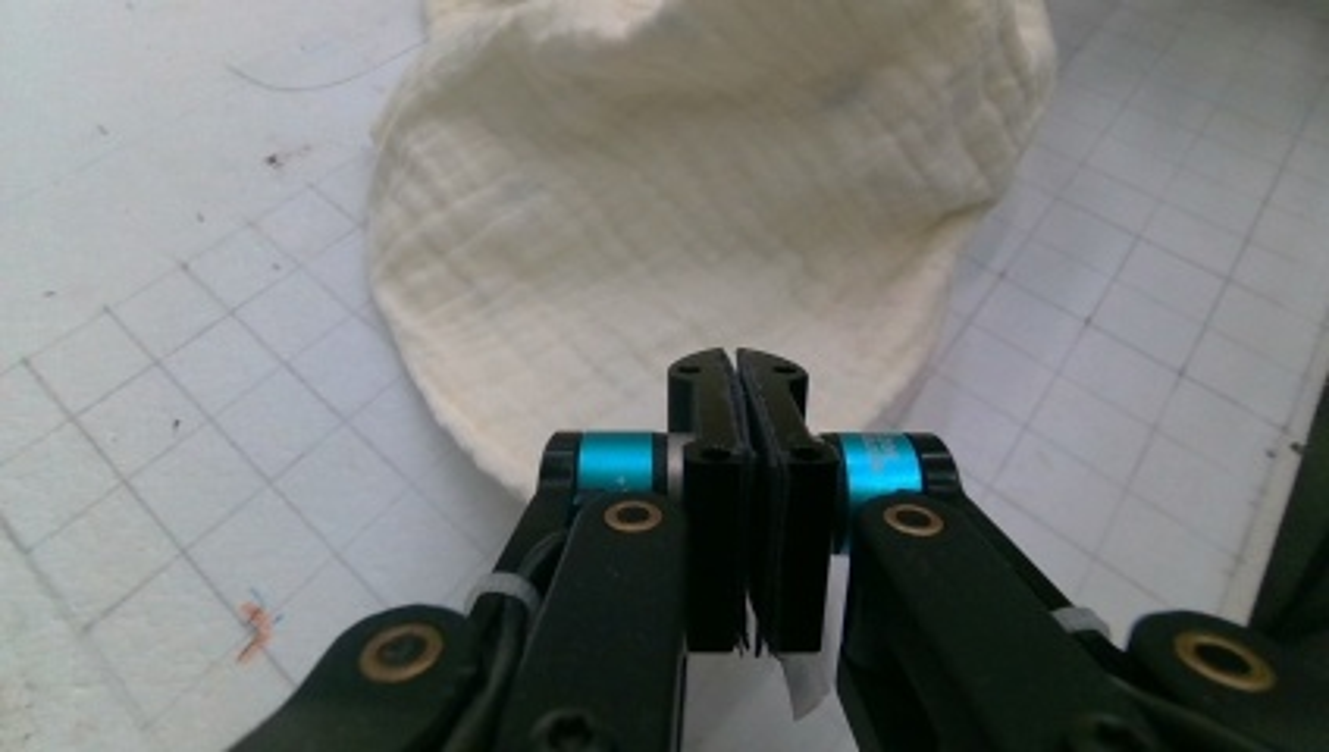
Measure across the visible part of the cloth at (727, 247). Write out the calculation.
Physical size ≈ 15.6 cm
Opposite edges: (371, 247), (963, 247)
Size in the image = 963 - 371 = 592 px
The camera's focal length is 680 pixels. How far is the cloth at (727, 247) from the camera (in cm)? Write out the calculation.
Depth = focal length × physical size / size in the image = 680 × 15.6 / 592 = 17.9 cm
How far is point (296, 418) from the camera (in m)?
0.153
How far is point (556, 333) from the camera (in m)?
0.164
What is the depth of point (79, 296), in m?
0.170
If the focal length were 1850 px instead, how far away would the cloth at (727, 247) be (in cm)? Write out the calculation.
Depth = focal length × physical size / size in the image = 1850 × 15.6 / 592 = 48.8 cm
